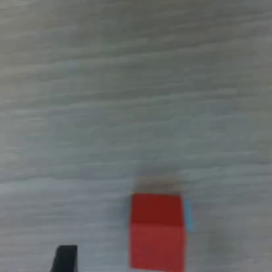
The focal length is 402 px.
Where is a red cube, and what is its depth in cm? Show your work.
Position in the image: (158, 232)
Endpoints: (129, 230), (185, 233)
Apparent span = sqrt((185 - 129)^2 + (233 - 230)^2) = 56 px
True span ≈ 2.5 cm
Distance from the camera = focal length * true span / apparent span = 402 * 2.5 / 56 = 17.9 cm
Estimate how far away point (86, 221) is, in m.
0.215
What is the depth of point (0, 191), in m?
0.216
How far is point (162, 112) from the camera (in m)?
0.187
